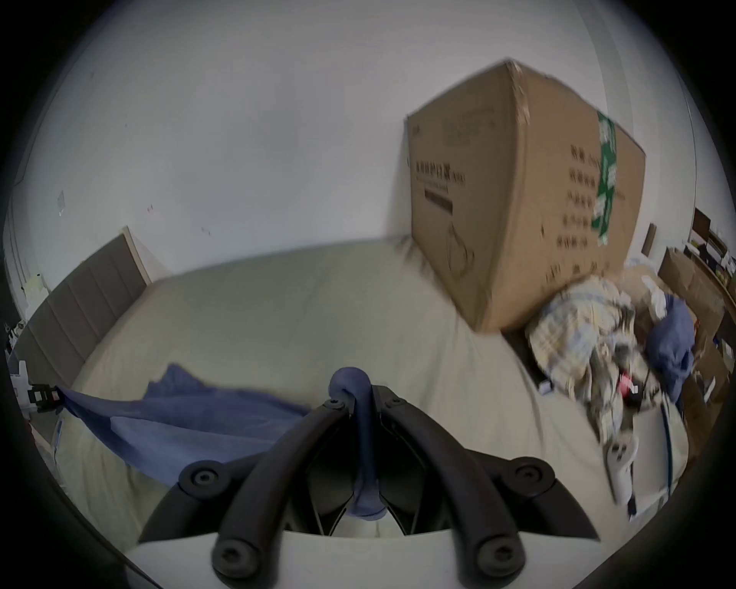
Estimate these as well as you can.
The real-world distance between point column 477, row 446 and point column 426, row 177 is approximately 57.7cm.
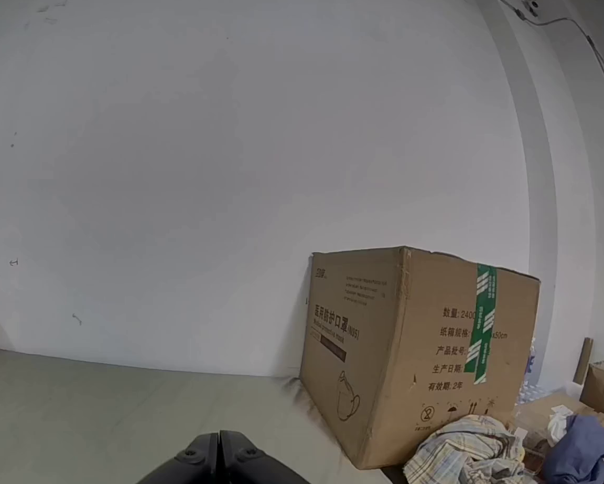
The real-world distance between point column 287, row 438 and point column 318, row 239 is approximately 74.2cm.
